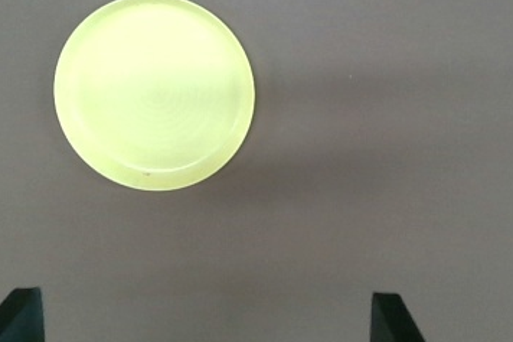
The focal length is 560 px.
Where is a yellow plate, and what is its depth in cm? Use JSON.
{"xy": [154, 93], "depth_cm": 53.1}
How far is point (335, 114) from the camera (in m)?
0.54
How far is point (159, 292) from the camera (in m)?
0.57
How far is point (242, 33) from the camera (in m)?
0.52
